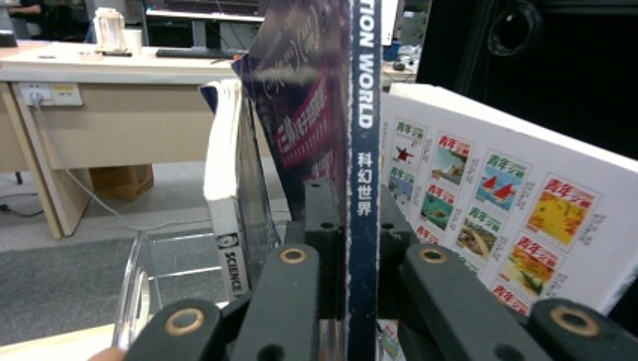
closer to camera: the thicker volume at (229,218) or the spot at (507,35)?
The thicker volume at (229,218)

